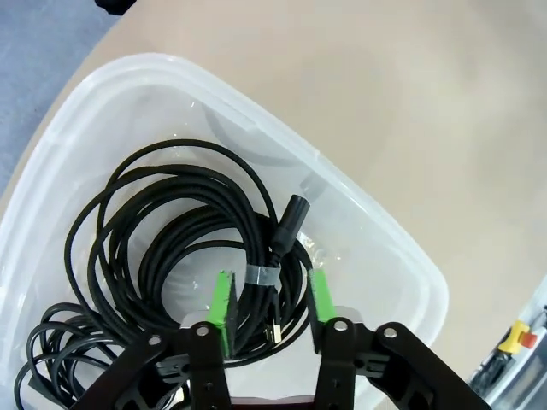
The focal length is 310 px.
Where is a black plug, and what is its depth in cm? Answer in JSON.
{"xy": [291, 219], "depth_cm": 18.2}
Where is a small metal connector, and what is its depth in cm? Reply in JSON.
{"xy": [275, 329], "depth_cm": 20.5}
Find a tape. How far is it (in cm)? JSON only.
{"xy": [262, 275], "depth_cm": 17.9}
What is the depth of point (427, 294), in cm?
14.7
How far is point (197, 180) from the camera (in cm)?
18.5
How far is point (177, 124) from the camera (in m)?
0.20
